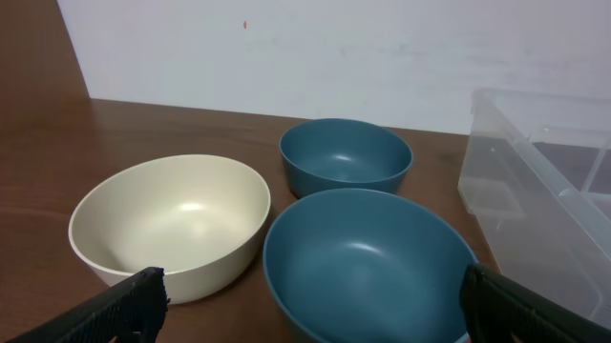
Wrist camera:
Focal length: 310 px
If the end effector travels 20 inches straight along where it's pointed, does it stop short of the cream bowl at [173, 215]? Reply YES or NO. NO
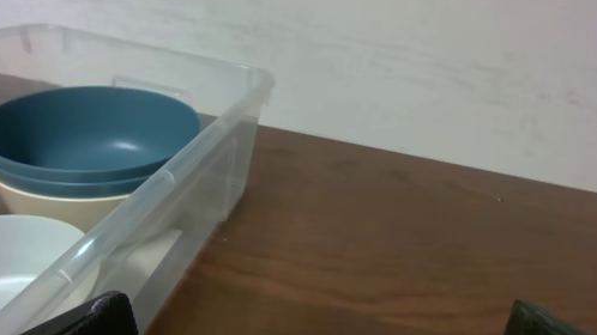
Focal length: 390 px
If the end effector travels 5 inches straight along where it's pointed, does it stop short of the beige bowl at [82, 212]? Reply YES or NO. YES
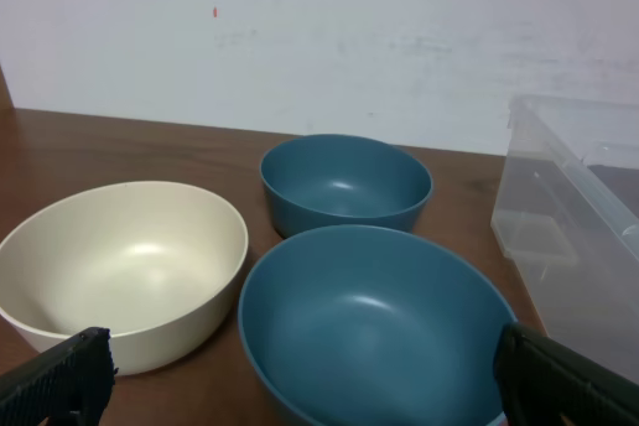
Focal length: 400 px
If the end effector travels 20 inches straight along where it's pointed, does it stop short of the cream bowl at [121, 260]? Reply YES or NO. NO
